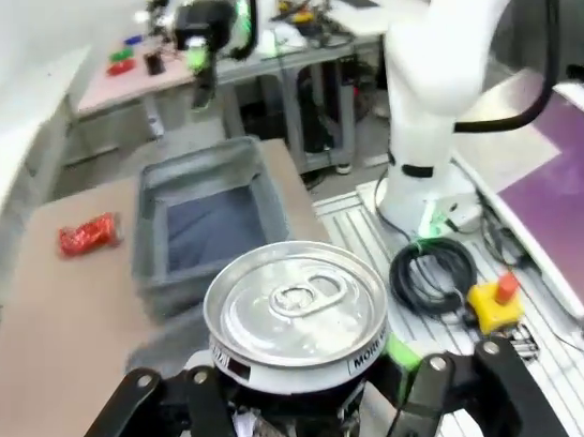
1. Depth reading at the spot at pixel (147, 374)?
10.5 cm
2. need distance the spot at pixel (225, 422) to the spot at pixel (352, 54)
172.2 cm
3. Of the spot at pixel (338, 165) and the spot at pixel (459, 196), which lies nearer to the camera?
the spot at pixel (459, 196)
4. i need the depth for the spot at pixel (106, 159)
255.5 cm
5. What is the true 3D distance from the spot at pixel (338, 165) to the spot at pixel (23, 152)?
150.9 cm
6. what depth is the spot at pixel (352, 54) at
159.8 cm
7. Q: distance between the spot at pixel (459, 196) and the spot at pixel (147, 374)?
72.2 cm
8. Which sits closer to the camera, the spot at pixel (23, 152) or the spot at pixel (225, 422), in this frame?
the spot at pixel (225, 422)
